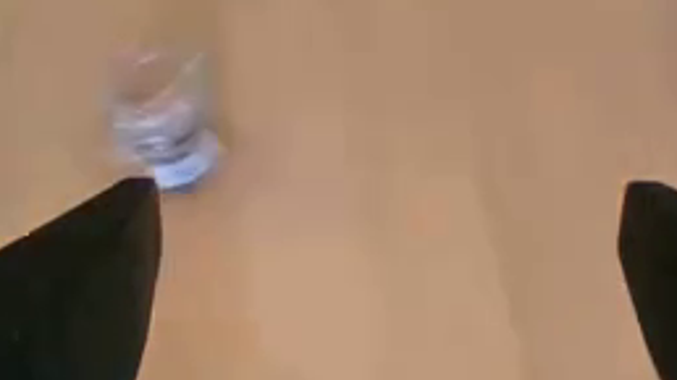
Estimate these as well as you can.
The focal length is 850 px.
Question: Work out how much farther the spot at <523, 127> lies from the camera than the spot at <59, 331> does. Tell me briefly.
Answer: Depth difference is 27.9cm.

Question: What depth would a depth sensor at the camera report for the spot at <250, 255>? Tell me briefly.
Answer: 33.1cm.

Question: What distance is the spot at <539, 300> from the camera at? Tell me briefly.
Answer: The depth is 32.9cm.

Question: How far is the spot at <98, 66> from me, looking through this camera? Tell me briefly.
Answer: It's 35.8cm away.

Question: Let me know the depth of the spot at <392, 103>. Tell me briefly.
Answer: That's 35.7cm.

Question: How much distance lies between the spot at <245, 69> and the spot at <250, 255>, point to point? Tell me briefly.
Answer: I'd say 8.2cm.

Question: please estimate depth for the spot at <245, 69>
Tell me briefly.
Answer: It's roughly 36.0cm from the lens.

